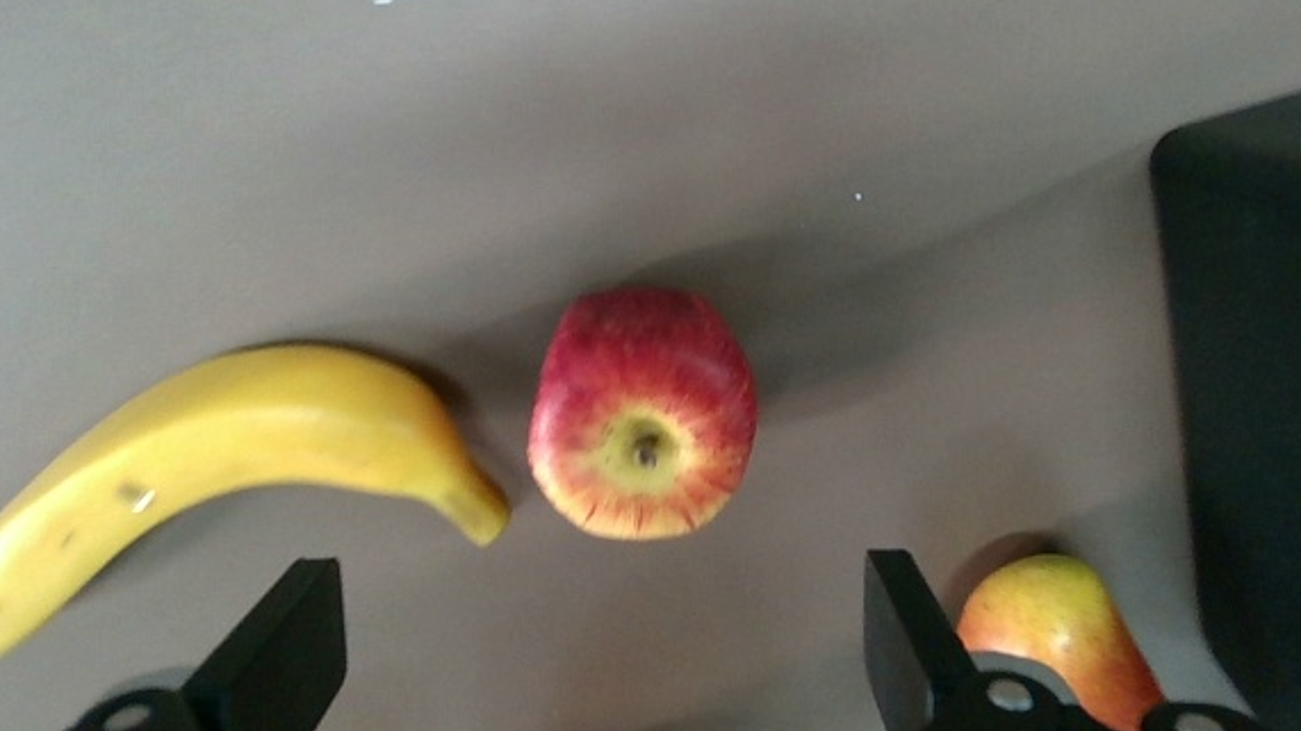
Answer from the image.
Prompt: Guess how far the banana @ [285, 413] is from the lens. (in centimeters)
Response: 26.0 cm

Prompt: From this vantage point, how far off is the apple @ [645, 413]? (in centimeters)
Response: 23.6 cm

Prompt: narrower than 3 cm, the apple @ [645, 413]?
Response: No

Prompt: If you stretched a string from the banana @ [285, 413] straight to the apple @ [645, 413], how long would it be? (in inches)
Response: 4.3 in

